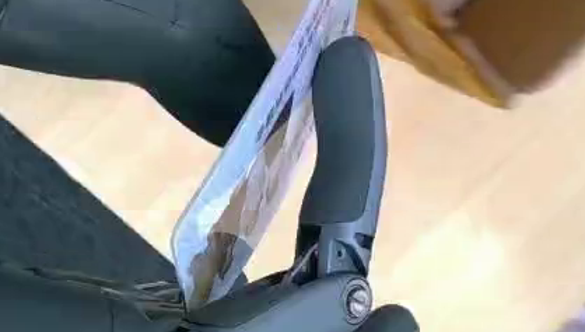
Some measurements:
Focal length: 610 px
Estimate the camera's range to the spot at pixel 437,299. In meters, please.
roughly 0.455 meters
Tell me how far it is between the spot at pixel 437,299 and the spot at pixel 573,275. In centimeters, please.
roughly 15.1 centimeters
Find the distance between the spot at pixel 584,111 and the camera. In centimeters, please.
roughly 43.7 centimeters
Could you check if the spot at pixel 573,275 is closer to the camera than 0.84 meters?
yes
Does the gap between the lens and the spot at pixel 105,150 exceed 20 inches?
no
